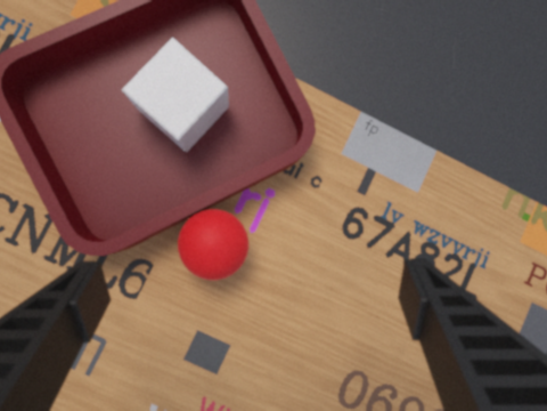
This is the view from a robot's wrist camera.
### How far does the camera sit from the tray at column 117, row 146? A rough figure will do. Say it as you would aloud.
Two hundred fifty-four millimetres

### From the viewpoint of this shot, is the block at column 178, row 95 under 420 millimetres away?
Yep

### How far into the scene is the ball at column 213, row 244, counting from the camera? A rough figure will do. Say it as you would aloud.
Two hundred nineteen millimetres

